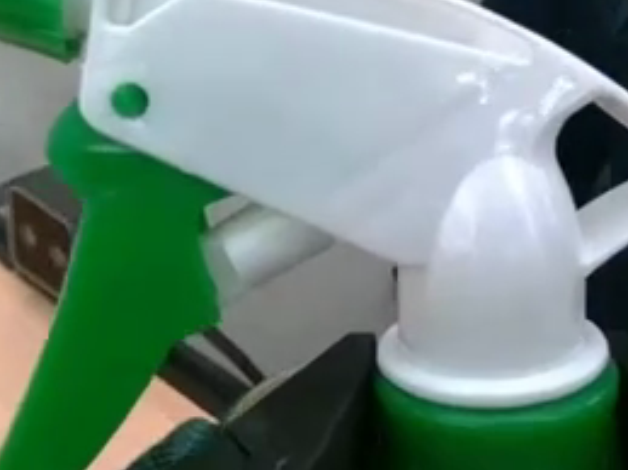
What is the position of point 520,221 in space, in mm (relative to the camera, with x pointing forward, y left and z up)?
(81, -22, 1)

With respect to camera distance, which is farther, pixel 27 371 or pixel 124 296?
pixel 27 371

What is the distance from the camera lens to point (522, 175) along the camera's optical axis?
0.081 m

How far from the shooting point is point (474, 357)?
8.3 cm

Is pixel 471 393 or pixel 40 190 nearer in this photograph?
pixel 471 393

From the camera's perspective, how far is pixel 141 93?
0.084 m

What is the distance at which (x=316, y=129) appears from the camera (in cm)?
8.4

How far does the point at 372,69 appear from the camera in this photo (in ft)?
0.270

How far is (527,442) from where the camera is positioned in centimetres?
8.0

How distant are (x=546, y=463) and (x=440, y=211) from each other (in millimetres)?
29

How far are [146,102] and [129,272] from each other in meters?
0.022

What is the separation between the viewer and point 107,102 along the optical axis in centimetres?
8.4

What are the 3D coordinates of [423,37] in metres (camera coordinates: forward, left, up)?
(0.081, -0.011, 0.021)

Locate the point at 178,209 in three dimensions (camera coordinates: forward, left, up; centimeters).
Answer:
(9.3, 1.5, 0.3)

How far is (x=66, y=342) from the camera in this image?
9.9cm

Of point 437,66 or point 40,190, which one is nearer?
point 437,66

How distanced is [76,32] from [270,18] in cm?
2.0

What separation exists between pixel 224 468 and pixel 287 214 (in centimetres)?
2.8

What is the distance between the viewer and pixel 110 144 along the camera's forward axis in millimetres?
89
